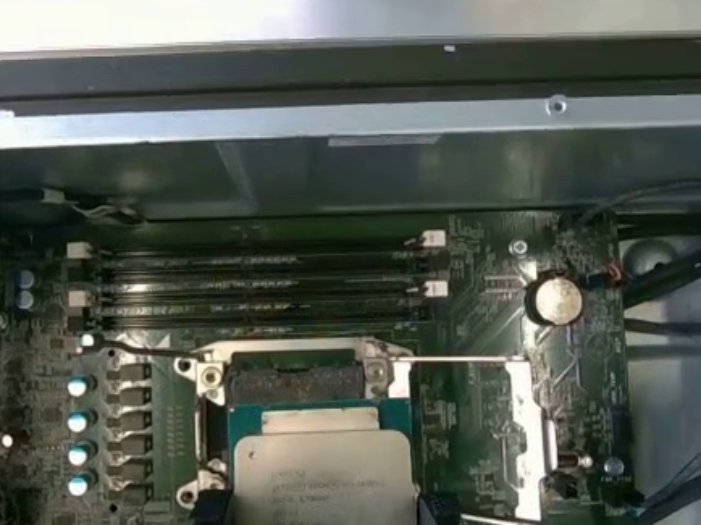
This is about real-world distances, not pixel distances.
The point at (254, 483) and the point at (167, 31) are 231 mm apart.
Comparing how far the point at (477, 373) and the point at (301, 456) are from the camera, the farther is the point at (477, 373).
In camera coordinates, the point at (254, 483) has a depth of 151 mm.
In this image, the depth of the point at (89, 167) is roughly 199 mm.
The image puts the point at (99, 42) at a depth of 297 mm.
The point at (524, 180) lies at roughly 236 mm from the camera.
